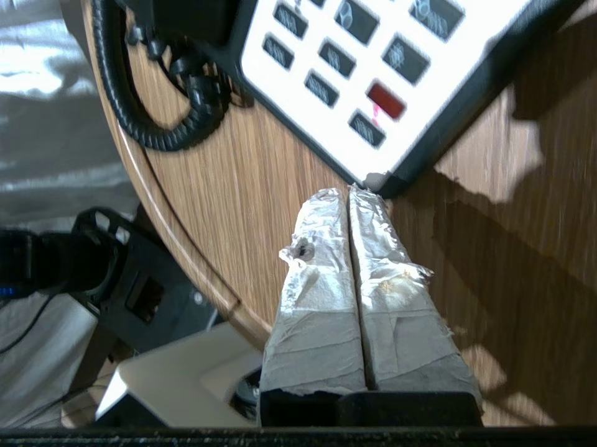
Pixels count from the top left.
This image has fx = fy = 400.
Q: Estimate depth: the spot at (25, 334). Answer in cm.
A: 88.7cm.
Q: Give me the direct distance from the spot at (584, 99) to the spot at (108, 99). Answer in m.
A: 0.243m.
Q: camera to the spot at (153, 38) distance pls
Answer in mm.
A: 160mm.
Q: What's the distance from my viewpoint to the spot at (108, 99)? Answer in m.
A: 0.247m.
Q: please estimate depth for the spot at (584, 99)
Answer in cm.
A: 12.8cm.
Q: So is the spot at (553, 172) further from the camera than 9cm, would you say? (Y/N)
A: Y.
